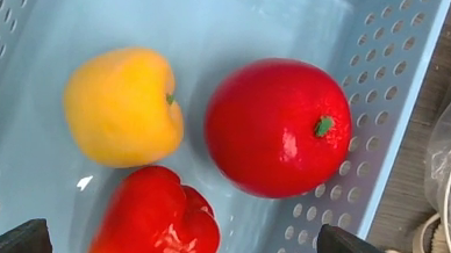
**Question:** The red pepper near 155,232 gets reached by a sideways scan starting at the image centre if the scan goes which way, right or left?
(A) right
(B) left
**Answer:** B

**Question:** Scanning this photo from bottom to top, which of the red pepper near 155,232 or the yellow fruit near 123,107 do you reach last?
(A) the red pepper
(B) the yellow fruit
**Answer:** B

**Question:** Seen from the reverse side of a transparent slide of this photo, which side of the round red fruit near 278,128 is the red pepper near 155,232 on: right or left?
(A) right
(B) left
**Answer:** A

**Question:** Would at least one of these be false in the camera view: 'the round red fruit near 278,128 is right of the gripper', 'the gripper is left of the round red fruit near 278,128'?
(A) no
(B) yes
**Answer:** A

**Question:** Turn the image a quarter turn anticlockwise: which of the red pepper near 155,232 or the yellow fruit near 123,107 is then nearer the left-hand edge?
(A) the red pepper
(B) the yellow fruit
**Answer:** B

